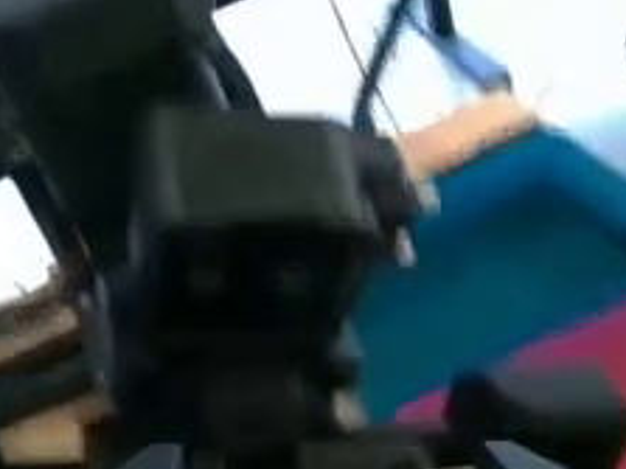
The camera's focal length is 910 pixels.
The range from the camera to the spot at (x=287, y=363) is 21 cm.
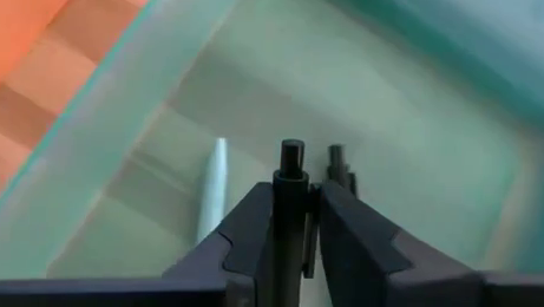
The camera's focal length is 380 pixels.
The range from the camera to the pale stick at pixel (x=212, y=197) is 16 cm.
